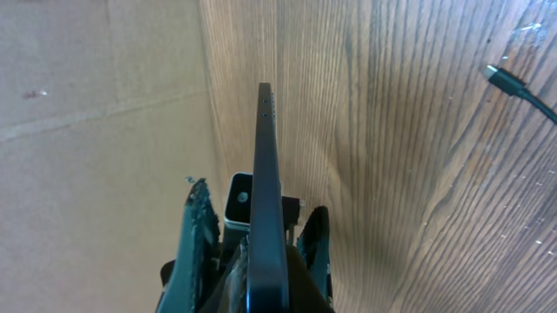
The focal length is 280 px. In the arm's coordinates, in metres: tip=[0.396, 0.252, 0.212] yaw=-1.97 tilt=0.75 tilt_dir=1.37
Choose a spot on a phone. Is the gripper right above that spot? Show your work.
Phone: at (265, 174)
Going straight down, the gripper lands at: (456, 94)
Offset right in the picture: about -0.016 m
Offset up in the picture: about 0.022 m (measured parallel to the ground, though from here the point appears below the landing spot)
Picture right, in the arm's axes = (cos(yaw), sin(yaw)) = (cos(-1.97), sin(-1.97)) = (-0.389, -0.921)
Picture up, in the arm's axes = (-sin(yaw), cos(yaw)) = (0.921, -0.389)
Move = offset right * picture right + offset up * picture up = -0.016 * (-0.389, -0.921) + 0.022 * (0.921, -0.389) = (0.026, 0.006) m
New position = tip + move = (0.396, 0.252) + (0.026, 0.006) = (0.422, 0.258) m
Distance to move = sqrt(0.026^2 + 0.006^2) = 0.027 m
Lined up (within 0.02 m)? 0.027 >= 0.02, so no
